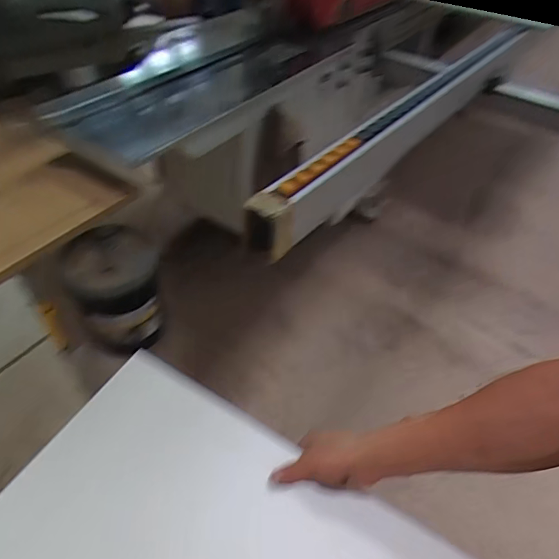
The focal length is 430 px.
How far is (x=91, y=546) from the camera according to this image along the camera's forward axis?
1.648 ft

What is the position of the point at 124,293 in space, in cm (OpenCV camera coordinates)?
(-50.9, 4.7, 142.1)

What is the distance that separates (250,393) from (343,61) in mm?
1149

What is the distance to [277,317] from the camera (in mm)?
1777

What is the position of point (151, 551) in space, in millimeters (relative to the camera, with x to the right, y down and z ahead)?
(-151, 319, 506)

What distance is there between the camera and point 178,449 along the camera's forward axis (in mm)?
576

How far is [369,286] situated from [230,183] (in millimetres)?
1019

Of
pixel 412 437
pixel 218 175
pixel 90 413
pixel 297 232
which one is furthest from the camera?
pixel 218 175

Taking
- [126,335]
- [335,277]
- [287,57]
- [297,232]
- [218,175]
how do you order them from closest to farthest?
[297,232], [287,57], [218,175], [126,335], [335,277]

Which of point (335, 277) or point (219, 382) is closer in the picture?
point (219, 382)

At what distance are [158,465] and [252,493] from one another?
0.415ft

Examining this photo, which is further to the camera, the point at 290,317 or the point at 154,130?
the point at 290,317

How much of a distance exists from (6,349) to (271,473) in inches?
18.47

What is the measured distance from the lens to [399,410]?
4.984 feet

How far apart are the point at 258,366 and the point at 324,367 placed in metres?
0.262

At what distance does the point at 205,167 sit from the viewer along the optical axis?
1.068 metres

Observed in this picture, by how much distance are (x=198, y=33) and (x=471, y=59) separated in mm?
654

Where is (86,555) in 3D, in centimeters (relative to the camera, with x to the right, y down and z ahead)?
(-22.2, 31.7, 49.6)

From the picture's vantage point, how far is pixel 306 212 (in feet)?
2.275

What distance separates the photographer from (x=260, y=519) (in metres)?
0.537

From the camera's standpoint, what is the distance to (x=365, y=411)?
1.510 m

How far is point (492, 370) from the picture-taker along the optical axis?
159.0cm
